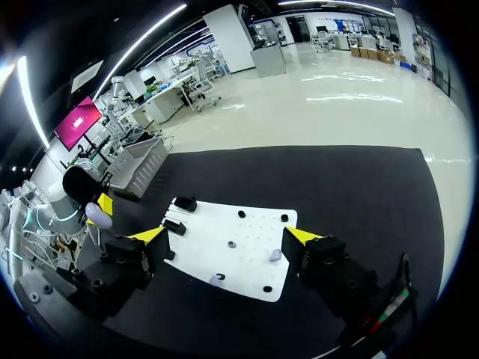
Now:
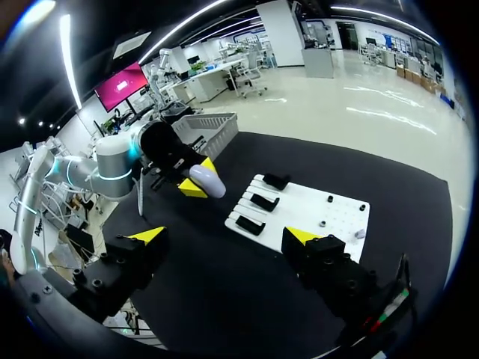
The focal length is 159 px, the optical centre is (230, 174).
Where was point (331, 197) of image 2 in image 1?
[241, 211]
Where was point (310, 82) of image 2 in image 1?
[264, 82]
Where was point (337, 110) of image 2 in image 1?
[292, 104]
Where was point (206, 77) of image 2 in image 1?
[161, 97]
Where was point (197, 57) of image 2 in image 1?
[154, 78]
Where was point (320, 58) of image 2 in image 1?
[270, 56]
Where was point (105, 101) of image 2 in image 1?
[64, 140]
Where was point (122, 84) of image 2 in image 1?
[78, 121]
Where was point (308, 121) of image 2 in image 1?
[263, 122]
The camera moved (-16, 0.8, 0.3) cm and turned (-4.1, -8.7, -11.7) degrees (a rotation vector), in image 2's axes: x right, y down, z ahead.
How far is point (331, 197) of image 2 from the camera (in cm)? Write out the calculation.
Match in image 1: (241, 211)
Lens distortion: too large to triangulate
Estimated depth ≈ 28.1 cm
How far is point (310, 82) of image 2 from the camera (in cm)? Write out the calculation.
Match in image 1: (264, 82)
Lens distortion: too large to triangulate
Estimated depth ≈ 271.1 cm
